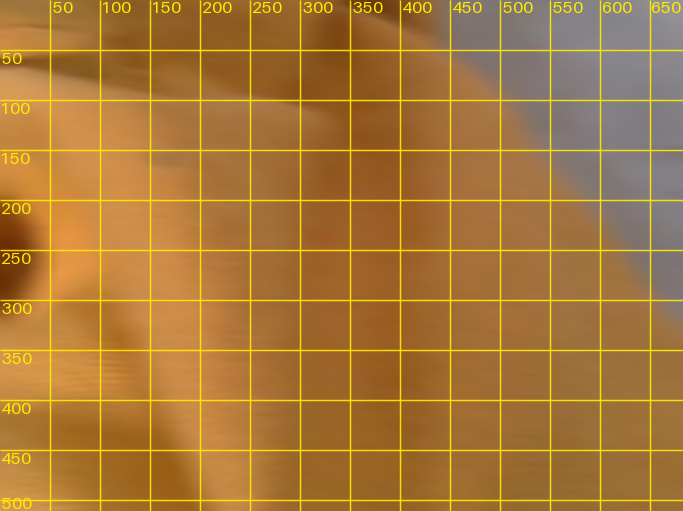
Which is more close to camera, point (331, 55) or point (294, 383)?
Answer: point (294, 383)
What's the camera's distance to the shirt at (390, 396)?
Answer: 9.5 centimetres
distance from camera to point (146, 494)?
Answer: 8.9 centimetres
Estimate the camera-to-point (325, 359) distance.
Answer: 9.6 centimetres
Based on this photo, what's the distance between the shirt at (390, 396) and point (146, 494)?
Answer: 2.7 centimetres
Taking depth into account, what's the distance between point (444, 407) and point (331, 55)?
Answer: 7.6 centimetres
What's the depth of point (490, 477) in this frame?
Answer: 8.7 centimetres
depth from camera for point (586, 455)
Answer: 8.8 centimetres
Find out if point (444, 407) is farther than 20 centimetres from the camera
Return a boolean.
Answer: false
